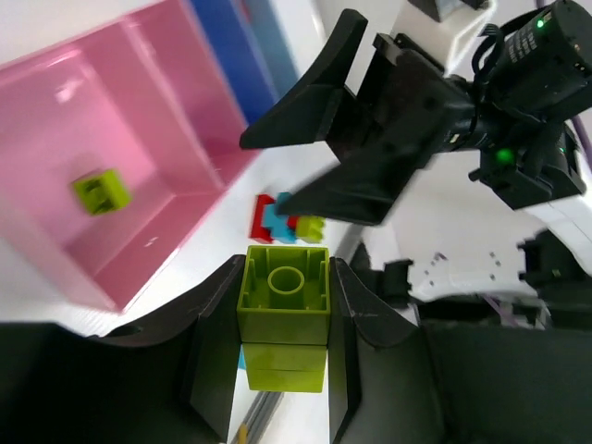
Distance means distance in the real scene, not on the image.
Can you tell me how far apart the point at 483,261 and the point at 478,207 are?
1.088 ft

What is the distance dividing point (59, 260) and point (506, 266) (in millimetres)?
544

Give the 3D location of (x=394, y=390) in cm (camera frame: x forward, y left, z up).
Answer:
(4.8, -1.3, -2.2)

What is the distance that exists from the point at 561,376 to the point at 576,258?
19.57 inches

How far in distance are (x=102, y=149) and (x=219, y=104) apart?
0.124 meters

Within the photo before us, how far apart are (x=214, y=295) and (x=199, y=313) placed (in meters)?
0.014

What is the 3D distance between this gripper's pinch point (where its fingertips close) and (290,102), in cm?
15.2

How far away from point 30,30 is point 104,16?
7.0cm

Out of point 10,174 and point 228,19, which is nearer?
point 10,174

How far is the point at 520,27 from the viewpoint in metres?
0.235

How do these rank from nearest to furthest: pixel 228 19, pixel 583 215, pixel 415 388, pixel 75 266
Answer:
pixel 415 388 → pixel 75 266 → pixel 583 215 → pixel 228 19

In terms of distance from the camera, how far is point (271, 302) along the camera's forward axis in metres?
0.132

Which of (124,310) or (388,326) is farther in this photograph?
(124,310)

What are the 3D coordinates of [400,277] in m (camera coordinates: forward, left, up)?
(0.671, -0.194, -0.096)

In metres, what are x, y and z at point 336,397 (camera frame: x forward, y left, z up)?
(0.091, -0.010, -0.043)

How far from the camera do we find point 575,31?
0.697 ft

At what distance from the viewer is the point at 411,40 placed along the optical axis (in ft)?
0.751

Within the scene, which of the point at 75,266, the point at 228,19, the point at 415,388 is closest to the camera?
the point at 415,388

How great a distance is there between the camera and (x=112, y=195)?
30.0 cm

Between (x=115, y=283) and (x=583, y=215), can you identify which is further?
(x=583, y=215)

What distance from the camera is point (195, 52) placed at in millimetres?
349

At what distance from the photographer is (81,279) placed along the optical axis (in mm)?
247

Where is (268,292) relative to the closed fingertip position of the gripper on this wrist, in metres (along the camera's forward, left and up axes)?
(-0.011, 0.004, -0.009)

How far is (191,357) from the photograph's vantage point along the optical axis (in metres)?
0.076

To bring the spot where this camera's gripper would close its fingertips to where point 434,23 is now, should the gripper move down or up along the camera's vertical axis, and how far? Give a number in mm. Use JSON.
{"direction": "up", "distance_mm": 135}

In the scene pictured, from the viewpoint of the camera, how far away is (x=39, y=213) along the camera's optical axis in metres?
0.279

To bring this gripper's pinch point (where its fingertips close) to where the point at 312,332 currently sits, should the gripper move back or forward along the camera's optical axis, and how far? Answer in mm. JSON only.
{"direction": "back", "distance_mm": 21}
